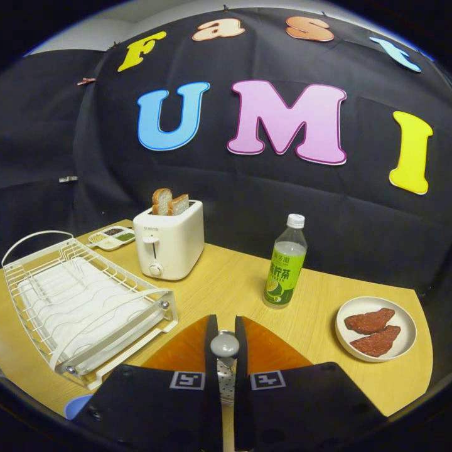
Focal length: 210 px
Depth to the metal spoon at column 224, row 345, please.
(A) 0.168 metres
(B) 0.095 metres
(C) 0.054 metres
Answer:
B
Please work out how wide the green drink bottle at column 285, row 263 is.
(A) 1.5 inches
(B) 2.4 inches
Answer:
B
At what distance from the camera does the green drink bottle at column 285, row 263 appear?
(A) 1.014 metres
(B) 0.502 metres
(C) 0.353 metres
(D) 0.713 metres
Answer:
C
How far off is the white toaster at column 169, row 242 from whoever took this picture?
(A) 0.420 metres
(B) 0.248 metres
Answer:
A
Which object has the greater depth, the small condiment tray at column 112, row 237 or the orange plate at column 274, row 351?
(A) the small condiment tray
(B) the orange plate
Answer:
A
